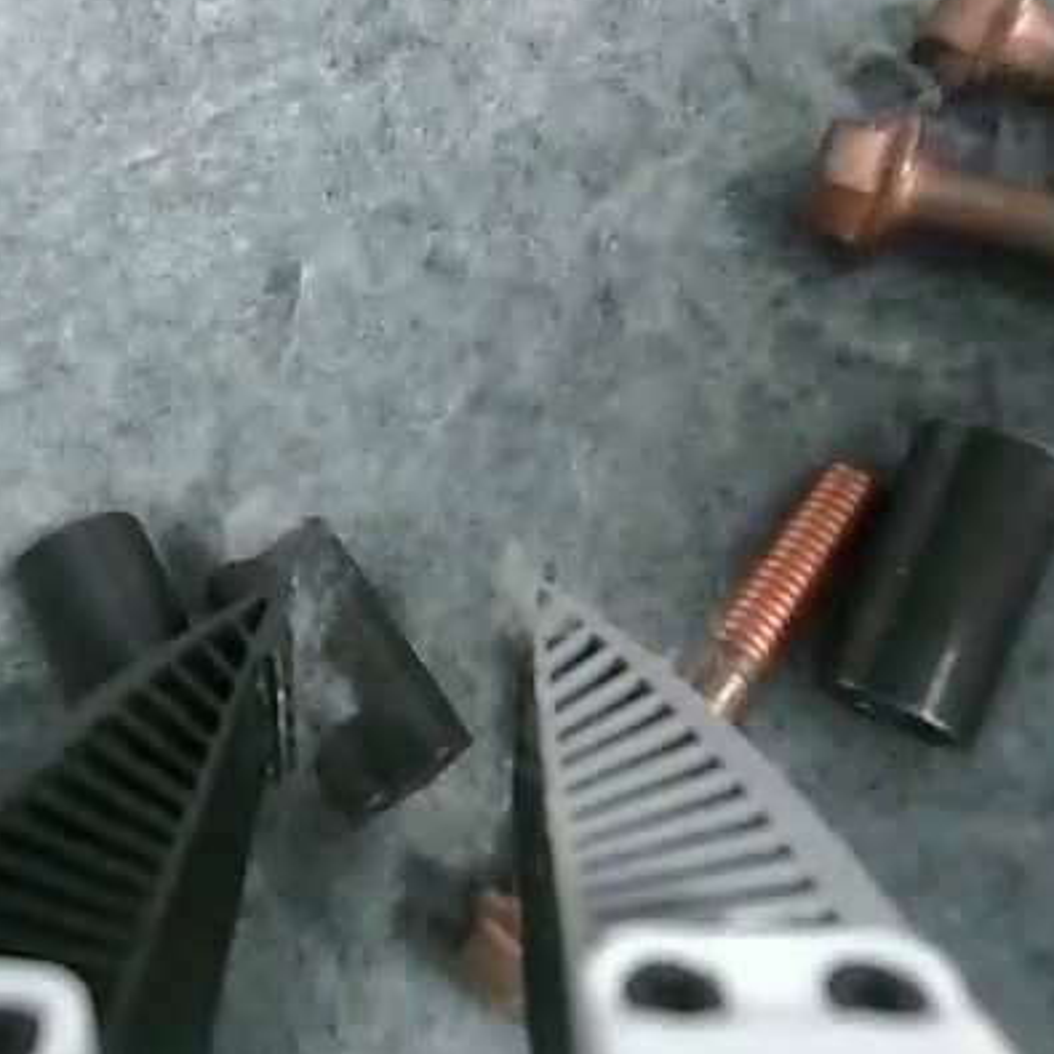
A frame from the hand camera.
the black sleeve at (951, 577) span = 3.4 cm
